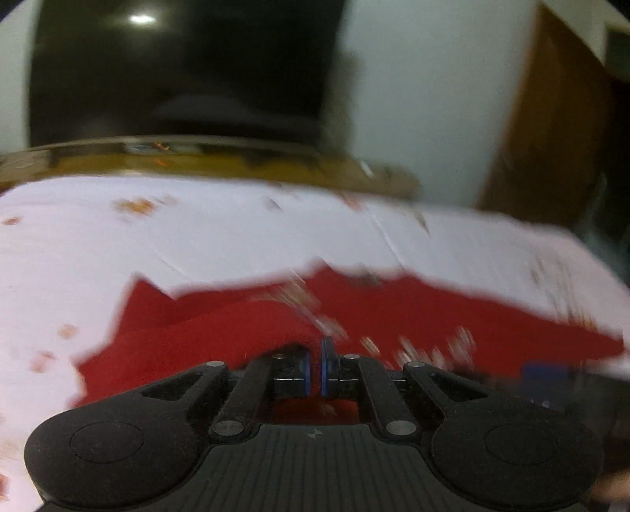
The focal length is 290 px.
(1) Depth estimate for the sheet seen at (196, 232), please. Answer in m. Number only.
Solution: 0.358
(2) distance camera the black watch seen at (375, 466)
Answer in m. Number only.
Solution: No black watch in view
